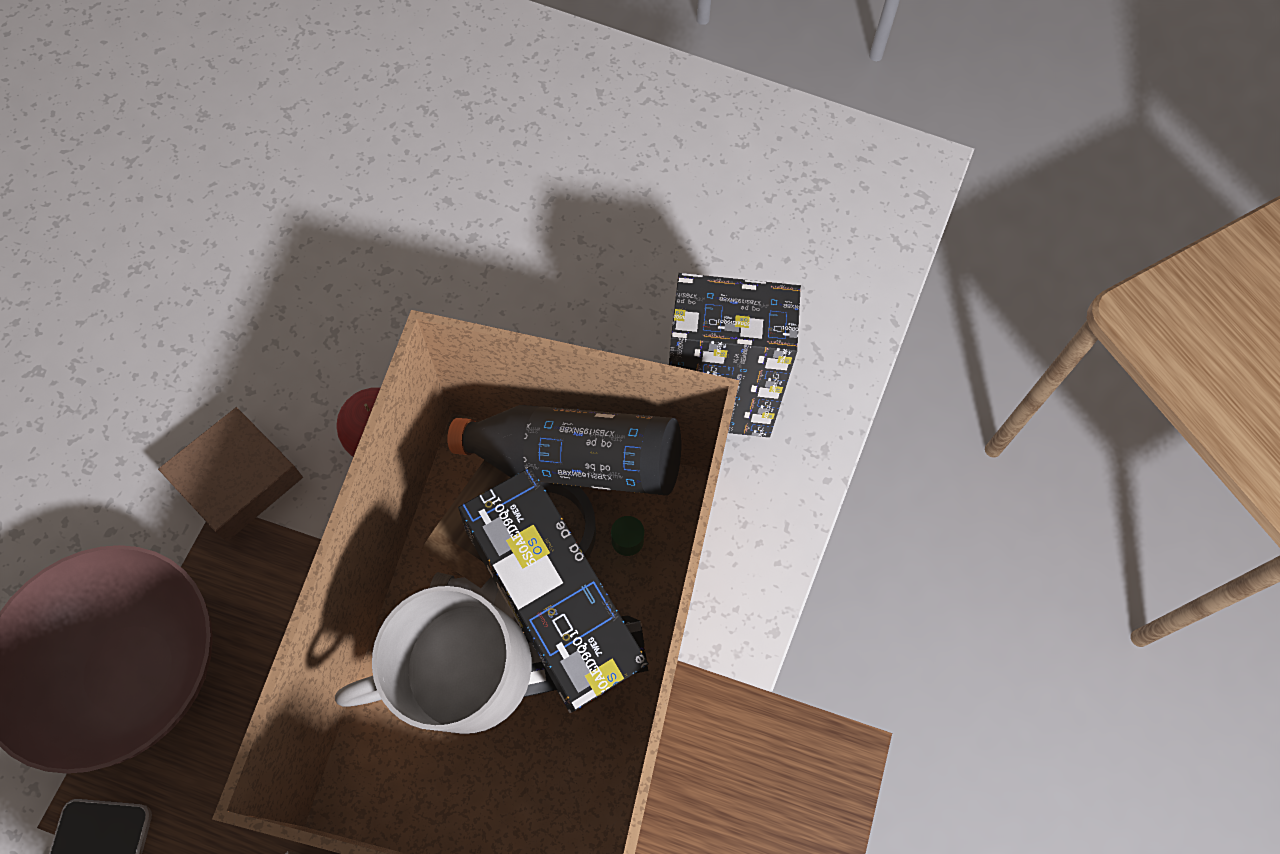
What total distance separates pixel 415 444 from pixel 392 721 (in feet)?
0.741

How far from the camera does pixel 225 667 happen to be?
2.722 ft

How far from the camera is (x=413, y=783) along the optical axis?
790 mm

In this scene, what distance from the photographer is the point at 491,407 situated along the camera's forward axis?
2.936 feet

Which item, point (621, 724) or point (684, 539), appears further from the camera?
point (684, 539)

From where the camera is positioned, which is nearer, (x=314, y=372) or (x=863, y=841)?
(x=863, y=841)

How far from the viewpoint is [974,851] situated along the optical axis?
1.480m

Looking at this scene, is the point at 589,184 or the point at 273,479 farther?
the point at 589,184

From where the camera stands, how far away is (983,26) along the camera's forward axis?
217.9 centimetres

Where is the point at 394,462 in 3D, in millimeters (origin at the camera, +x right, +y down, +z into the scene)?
(-196, 28, 799)

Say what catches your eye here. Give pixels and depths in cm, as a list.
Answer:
- box (231,474): 87.1 cm
- cap (627,535): 85.4 cm

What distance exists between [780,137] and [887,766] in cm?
97.1

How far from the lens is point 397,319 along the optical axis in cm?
97.3

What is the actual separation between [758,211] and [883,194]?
13.4 cm

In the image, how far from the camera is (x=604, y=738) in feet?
2.647

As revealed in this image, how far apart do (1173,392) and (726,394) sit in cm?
80.8

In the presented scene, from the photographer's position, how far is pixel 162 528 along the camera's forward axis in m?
0.880

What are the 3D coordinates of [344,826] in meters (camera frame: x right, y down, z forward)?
(-0.229, 0.309, 0.777)
